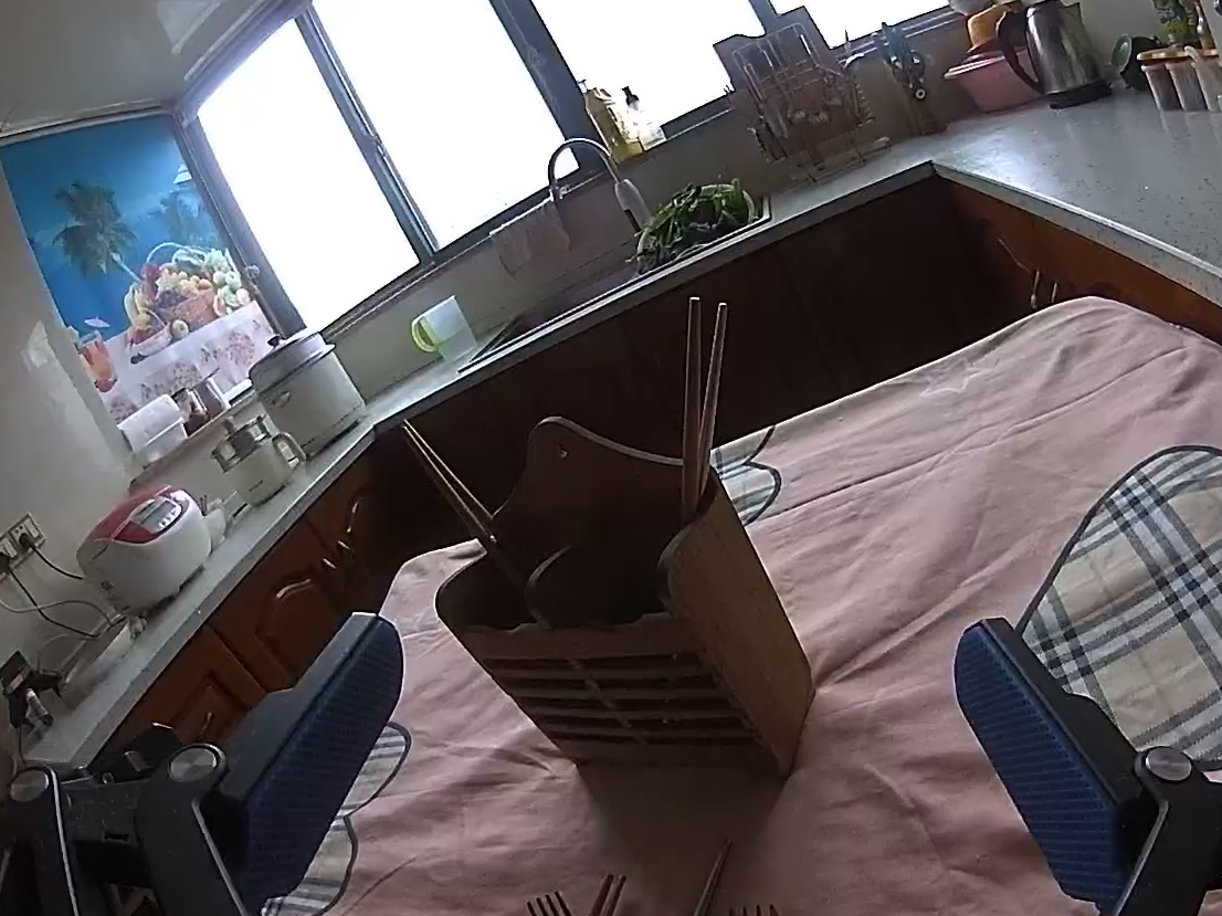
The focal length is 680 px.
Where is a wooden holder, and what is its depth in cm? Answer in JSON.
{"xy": [644, 641], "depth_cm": 27.4}
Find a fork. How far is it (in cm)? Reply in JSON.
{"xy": [551, 915], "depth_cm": 26.9}
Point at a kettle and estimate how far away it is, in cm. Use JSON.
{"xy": [1067, 72], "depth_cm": 106.3}
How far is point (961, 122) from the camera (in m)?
1.455
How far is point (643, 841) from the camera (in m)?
0.294
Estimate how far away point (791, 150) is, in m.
1.558
